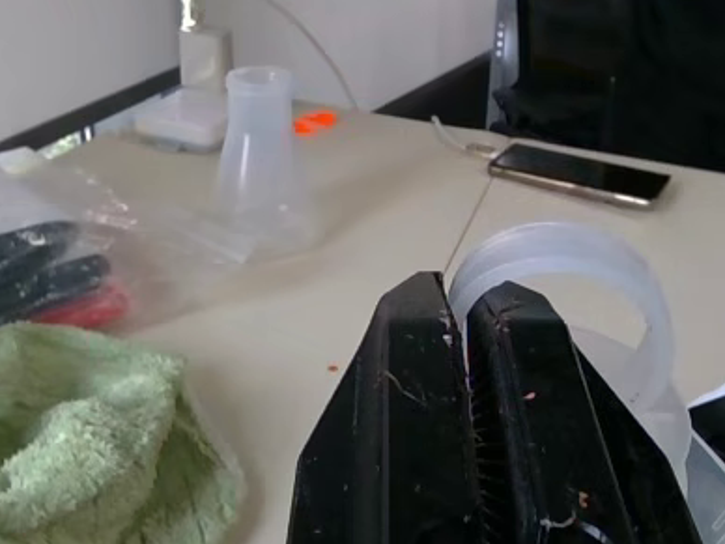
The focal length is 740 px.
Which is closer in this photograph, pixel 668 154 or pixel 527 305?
pixel 527 305

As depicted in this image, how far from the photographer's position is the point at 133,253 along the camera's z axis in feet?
1.576

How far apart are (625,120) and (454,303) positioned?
89.6 centimetres

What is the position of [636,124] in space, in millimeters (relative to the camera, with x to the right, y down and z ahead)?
(338, -183, 894)

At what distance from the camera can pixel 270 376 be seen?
0.437m

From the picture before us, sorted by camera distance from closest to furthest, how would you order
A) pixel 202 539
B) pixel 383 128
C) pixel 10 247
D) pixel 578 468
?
pixel 578 468 < pixel 202 539 < pixel 10 247 < pixel 383 128

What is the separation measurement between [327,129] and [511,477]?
750mm

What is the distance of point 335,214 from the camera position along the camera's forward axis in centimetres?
62.6

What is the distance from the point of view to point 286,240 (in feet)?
1.863

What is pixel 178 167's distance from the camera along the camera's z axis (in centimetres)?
69.2

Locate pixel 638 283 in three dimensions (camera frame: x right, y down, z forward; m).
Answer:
(0.037, 0.002, 0.098)

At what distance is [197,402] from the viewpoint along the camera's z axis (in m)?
0.411

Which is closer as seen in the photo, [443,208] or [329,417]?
[329,417]

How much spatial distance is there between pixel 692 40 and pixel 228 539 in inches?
29.71

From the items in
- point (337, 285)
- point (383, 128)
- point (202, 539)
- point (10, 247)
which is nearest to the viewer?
point (202, 539)

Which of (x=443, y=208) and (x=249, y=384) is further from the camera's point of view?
(x=443, y=208)

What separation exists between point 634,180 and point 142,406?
538 mm

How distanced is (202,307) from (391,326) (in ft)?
1.418

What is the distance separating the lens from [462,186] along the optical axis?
693 millimetres

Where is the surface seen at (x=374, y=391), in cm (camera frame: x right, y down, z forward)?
(0.1, 1.1, 7.0)

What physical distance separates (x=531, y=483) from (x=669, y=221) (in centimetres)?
65.9

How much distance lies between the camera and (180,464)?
356 millimetres

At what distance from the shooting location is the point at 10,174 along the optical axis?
1.674 feet
